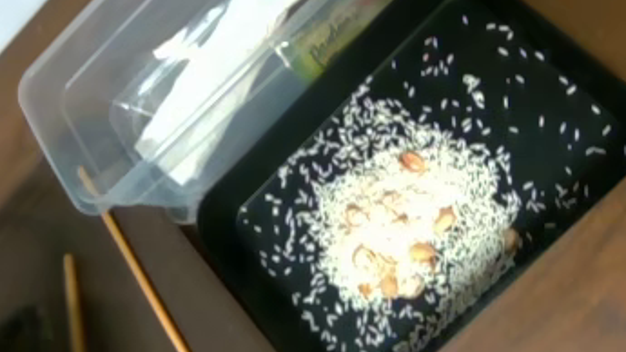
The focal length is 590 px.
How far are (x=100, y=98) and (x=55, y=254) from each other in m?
0.15

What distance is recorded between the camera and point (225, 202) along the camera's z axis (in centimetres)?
45.3

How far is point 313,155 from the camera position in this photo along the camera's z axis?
0.44m

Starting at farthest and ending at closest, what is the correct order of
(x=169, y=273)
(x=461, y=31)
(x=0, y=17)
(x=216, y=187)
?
(x=0, y=17), (x=169, y=273), (x=216, y=187), (x=461, y=31)

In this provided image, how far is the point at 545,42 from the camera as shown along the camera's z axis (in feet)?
1.25

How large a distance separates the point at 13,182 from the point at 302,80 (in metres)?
0.31

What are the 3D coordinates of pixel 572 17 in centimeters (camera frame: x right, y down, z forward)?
(17.6, -10.7, 38.4)

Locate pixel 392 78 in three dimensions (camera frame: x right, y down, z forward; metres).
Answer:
(0.059, -0.072, 0.427)

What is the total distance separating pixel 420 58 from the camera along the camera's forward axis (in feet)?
1.38

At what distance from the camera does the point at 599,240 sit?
361mm

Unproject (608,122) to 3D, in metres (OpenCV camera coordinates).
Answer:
(0.189, -0.034, 0.366)

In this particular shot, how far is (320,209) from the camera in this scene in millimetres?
435

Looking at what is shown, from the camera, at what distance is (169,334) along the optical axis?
0.47 meters

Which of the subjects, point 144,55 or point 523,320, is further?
point 144,55

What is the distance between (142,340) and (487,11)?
36.5 cm

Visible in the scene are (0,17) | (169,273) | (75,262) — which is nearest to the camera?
(169,273)

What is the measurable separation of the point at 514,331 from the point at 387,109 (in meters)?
0.17

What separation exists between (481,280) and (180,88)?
0.908ft

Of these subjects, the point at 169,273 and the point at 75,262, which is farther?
the point at 75,262

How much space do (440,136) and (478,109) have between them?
0.105ft

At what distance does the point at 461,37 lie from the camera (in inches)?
16.21

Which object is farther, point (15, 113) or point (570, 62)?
point (15, 113)

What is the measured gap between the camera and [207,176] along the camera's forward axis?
45.6 cm
